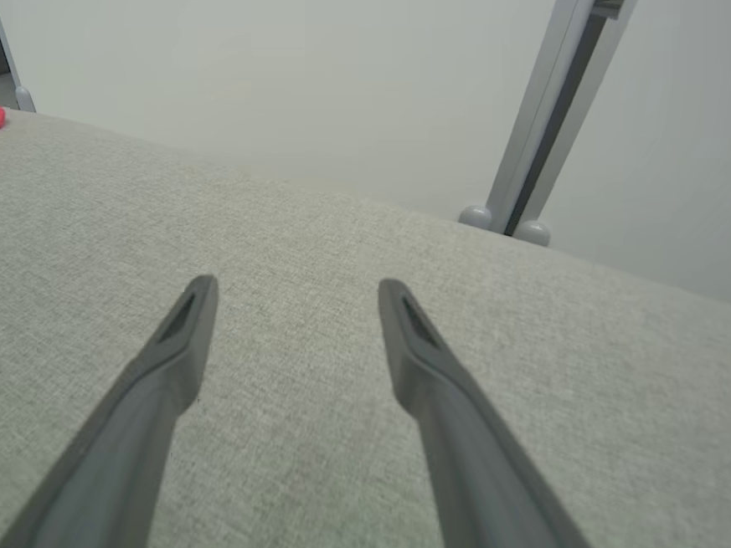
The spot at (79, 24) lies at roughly 0.630 m from the camera.
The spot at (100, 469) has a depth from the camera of 0.056 m.
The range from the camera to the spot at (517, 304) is 0.211 m.
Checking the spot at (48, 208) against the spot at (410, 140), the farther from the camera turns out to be the spot at (410, 140).
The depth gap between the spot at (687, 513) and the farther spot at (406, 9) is 0.327 m.
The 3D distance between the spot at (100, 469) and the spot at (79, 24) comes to 0.871 m.
